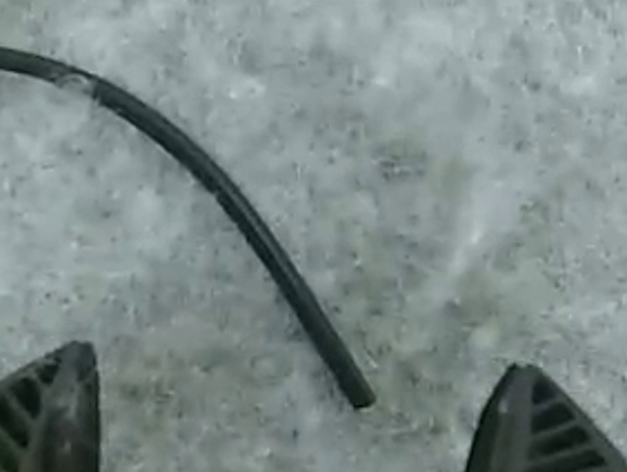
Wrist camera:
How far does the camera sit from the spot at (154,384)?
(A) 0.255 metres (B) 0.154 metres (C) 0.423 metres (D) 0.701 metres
B
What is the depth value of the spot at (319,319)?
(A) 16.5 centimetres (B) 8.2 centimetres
A
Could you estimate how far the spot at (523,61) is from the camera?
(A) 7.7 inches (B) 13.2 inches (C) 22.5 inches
A
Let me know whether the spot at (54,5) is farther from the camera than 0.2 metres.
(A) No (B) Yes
A
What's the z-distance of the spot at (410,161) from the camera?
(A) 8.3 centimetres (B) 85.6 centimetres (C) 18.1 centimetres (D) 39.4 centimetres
C
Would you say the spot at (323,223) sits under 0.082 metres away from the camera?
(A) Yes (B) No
B
